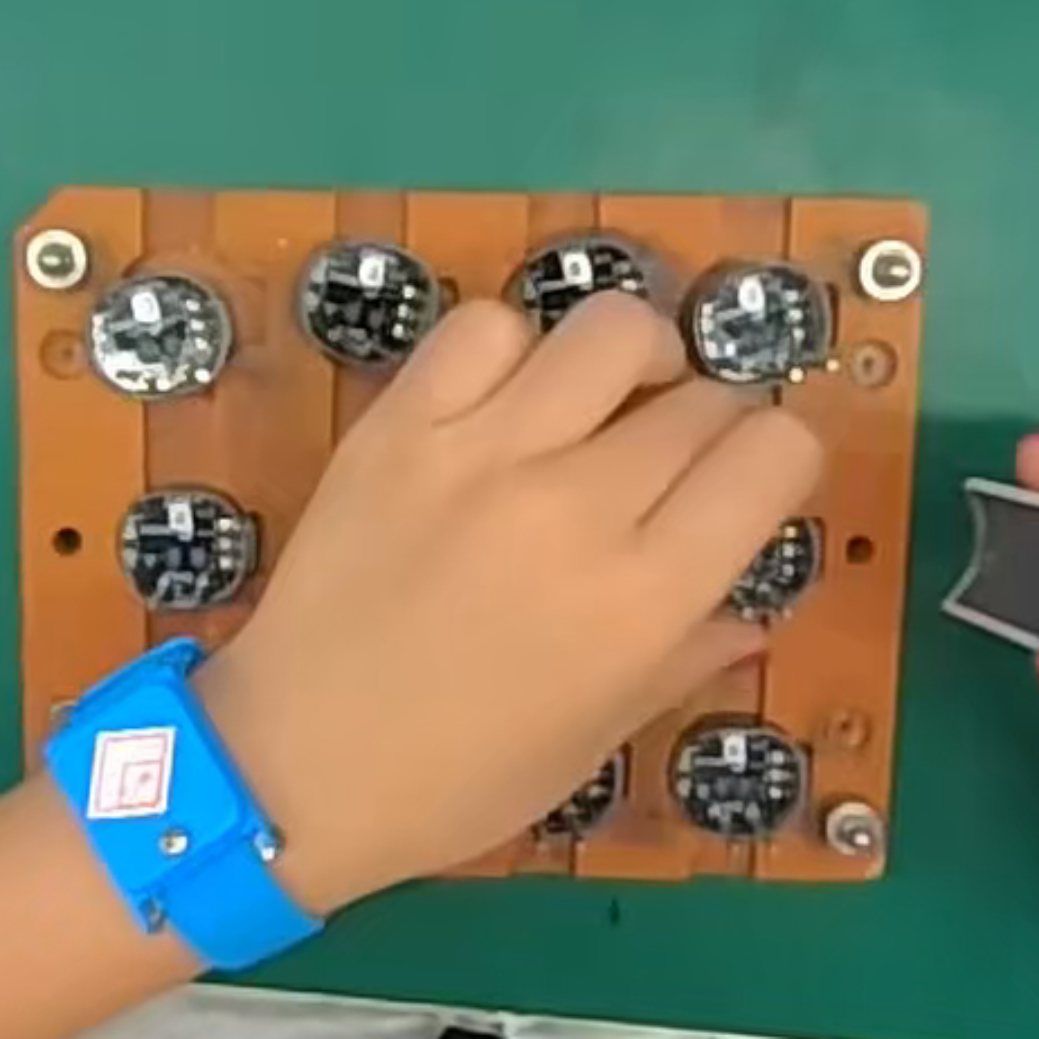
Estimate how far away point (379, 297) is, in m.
0.34
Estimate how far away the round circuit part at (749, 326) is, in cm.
34.3
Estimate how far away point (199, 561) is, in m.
0.35
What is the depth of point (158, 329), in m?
0.34
